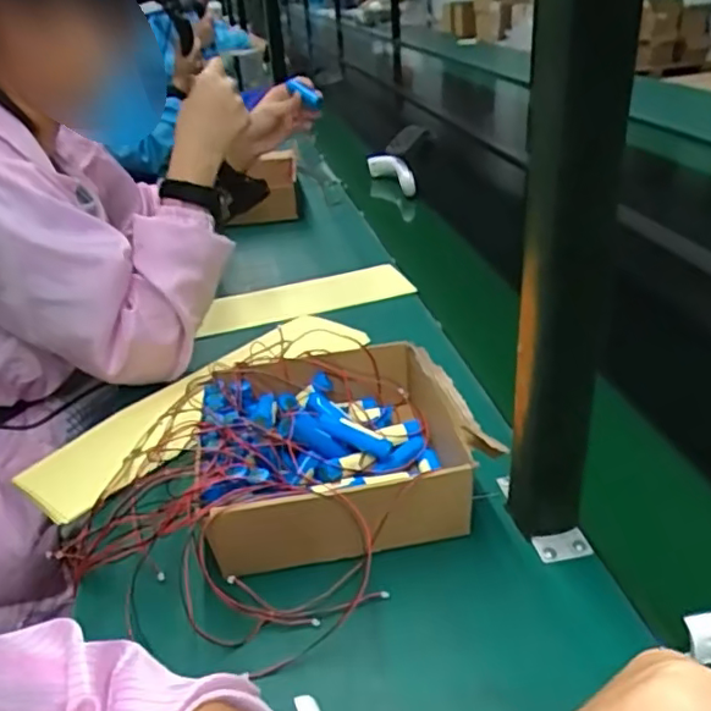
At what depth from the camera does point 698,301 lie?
4.320 feet

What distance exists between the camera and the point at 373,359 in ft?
2.213

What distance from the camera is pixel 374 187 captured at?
153.0 cm

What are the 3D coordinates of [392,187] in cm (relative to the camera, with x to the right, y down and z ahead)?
(8.1, -36.3, 148.6)

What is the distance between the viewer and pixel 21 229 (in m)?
0.650

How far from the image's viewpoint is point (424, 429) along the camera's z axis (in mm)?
636

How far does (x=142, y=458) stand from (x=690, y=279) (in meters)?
1.123

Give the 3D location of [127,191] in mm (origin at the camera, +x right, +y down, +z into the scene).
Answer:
(-336, -242, 1012)

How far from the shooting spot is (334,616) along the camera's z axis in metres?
0.486

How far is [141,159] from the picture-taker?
1.472 m

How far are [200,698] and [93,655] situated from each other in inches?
2.14

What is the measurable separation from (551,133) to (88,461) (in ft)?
1.594

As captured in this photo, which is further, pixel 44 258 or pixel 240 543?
pixel 44 258

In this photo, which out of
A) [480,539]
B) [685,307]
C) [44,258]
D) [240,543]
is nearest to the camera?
[240,543]

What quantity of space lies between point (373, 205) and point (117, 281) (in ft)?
3.049

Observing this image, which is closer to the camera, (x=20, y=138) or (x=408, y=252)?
(x=20, y=138)

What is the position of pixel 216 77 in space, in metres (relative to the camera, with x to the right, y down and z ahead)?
(-0.143, -0.286, 0.707)

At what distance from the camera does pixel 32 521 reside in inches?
29.86

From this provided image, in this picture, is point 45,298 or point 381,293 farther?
point 381,293

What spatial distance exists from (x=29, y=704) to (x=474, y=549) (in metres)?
0.348

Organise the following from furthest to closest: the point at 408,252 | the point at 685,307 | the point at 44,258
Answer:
the point at 408,252 → the point at 685,307 → the point at 44,258

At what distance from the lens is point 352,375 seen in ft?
2.189

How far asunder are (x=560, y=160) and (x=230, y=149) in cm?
58.2
